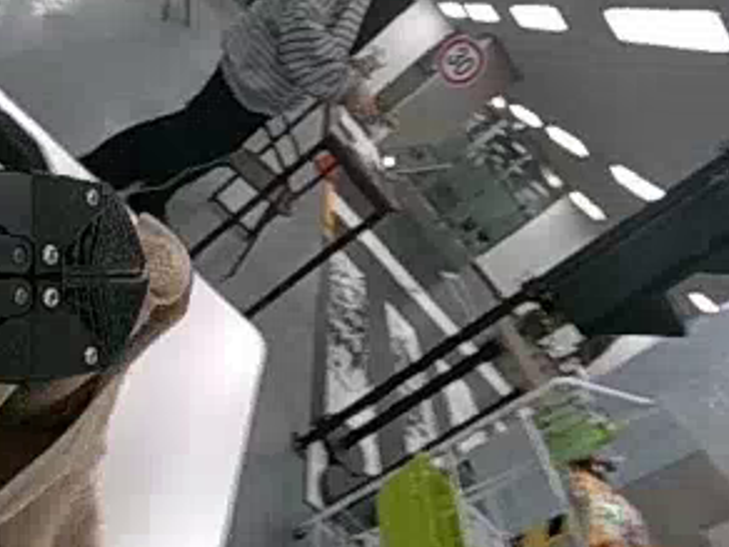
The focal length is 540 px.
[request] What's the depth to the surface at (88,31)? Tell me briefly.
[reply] That's 9.9 feet.
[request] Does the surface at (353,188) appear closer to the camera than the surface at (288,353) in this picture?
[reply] no
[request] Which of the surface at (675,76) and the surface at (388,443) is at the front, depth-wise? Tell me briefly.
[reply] The surface at (388,443), I think.
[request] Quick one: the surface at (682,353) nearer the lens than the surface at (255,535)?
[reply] no
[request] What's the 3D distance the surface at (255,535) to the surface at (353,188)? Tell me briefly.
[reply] Approximately 16.2 feet.
